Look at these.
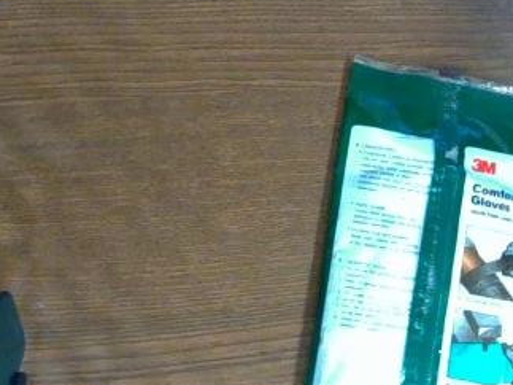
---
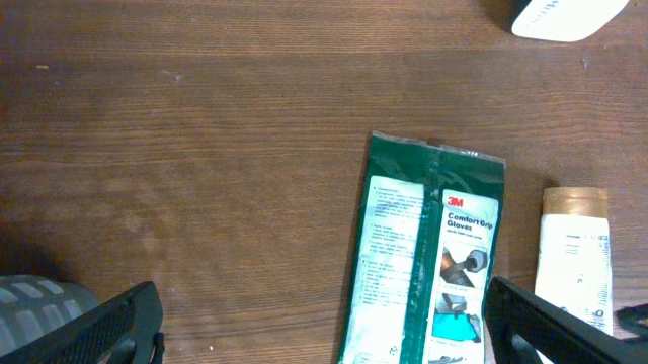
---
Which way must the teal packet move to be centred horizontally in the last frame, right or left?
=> Left.
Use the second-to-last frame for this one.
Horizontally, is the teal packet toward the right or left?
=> Right.
